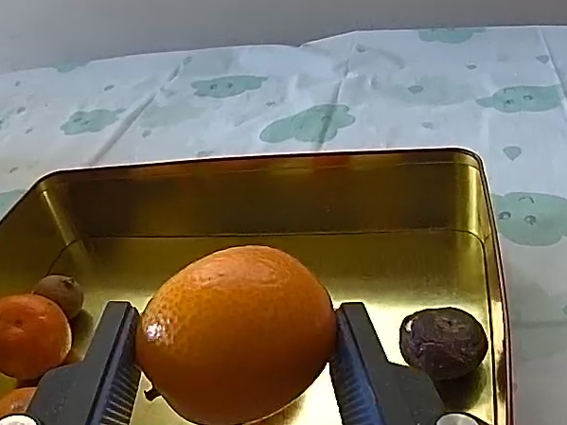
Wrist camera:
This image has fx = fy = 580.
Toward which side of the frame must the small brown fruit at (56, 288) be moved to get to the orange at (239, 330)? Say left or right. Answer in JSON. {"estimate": "right"}
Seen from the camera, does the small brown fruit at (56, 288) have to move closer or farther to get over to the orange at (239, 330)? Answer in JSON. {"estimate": "closer"}
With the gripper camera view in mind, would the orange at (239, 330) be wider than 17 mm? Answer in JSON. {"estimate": true}
